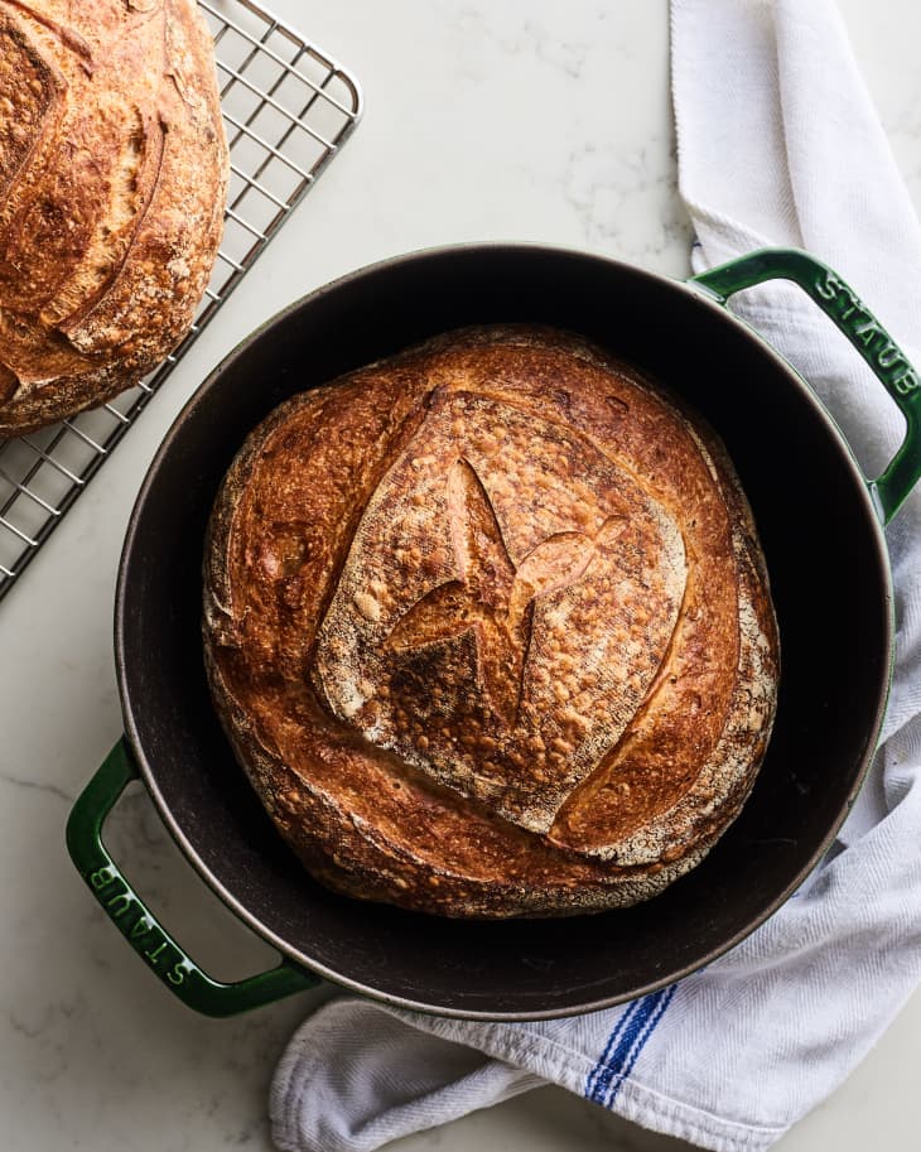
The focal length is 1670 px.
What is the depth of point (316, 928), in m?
0.60
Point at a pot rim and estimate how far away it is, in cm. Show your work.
Location: (165, 456)
Edge pixels: (361, 992), (594, 254)
Size in pixels = √((594 − 361)² + (992 − 254)²) = 774 px
True size ≈ 26.2 cm
Distance from the camera = focal length × true size / size in pixels = 1670 × 26.2 / 774 = 56.5 cm
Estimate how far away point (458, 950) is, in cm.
61.1
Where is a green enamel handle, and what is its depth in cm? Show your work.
Location: (143, 916)
Edge pixels: (75, 805), (241, 1010)
Size in pixels = √((241 − 75)² + (1010 − 805)²) = 264 px
True size ≈ 9.0 cm
Distance from the camera = focal length × true size / size in pixels = 1670 × 9.0 / 264 = 56.9 cm
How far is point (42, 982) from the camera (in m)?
0.67
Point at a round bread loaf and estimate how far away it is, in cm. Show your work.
Location: (491, 628)
Edge pixels: (350, 376), (637, 896)
Size in pixels = √((637 − 350)² + (896 − 376)²) = 594 px
True size ≈ 20.4 cm
Distance from the camera = focal length × true size / size in pixels = 1670 × 20.4 / 594 = 57.4 cm
